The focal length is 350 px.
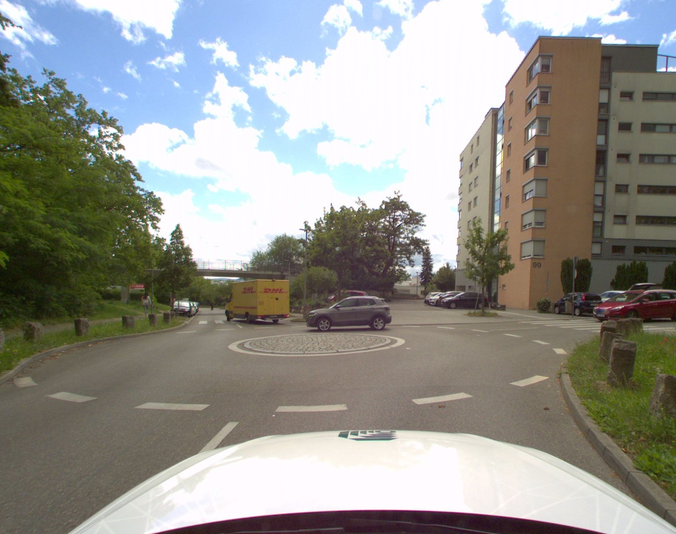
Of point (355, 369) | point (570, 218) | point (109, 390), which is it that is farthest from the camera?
point (570, 218)

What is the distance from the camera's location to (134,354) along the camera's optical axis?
32.3 ft

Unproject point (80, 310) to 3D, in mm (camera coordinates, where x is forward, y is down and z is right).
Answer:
(20915, 2494, -14454)

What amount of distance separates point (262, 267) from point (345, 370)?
50732mm

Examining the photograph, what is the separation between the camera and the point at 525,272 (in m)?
31.7

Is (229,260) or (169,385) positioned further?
(229,260)

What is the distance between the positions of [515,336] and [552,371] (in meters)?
6.07

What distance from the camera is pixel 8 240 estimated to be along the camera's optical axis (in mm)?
12802

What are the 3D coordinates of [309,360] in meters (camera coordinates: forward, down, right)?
(8.35, 2.24, -0.64)

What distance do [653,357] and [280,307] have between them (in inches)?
702

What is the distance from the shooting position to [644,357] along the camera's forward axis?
20.2 ft

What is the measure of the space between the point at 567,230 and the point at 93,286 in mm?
37290

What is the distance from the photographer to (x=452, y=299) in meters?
32.2

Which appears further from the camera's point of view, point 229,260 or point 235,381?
point 229,260

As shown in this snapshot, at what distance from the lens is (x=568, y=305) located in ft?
67.1

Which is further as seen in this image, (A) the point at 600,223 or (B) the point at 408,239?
(B) the point at 408,239

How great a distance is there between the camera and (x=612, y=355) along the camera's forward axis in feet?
16.7

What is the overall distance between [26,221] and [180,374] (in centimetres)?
1182

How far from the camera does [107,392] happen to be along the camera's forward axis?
19.2 feet

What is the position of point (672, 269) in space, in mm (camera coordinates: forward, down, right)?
(26394, 188, 26921)

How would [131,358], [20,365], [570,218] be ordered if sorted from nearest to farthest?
[20,365] → [131,358] → [570,218]

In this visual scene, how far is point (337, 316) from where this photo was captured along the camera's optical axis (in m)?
16.2

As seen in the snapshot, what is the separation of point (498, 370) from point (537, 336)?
6809mm
